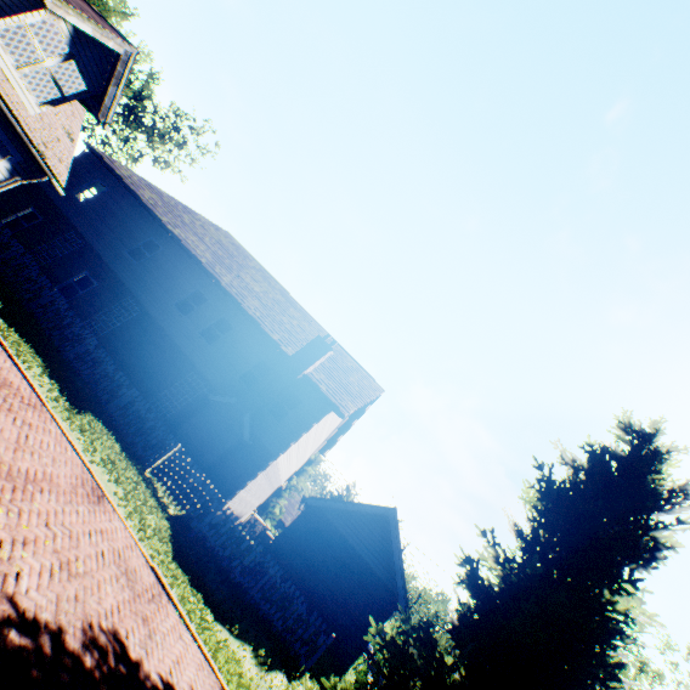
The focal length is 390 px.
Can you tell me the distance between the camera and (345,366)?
22.9 meters

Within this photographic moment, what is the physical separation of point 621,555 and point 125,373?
19557mm

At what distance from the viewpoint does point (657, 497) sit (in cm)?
1127

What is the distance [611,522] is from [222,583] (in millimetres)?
11363

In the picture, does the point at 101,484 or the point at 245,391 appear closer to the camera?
the point at 101,484

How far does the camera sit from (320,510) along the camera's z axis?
16222 mm

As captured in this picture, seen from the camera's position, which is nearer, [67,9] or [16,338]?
[67,9]

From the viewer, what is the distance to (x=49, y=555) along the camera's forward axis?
5562 millimetres

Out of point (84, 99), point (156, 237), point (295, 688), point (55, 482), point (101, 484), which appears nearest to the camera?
point (55, 482)

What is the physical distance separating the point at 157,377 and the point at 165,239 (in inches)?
303

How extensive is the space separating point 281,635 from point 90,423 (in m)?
8.76

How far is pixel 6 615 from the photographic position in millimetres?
4221

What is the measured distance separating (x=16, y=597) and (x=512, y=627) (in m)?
10.3

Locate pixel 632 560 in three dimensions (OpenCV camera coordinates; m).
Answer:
(8.29, 6.22, 10.83)

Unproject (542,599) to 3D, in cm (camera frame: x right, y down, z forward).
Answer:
(510, 658, 979)

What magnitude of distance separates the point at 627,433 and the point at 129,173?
27.9 meters

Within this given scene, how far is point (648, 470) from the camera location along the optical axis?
1119cm

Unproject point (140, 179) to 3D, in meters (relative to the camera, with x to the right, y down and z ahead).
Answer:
(-12.18, -9.89, 23.79)

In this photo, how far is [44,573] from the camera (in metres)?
5.21

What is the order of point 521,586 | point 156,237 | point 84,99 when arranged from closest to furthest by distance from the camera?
point 521,586
point 84,99
point 156,237

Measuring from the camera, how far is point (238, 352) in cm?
1872

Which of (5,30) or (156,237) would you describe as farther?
(156,237)

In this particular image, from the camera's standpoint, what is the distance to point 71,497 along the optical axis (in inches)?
292
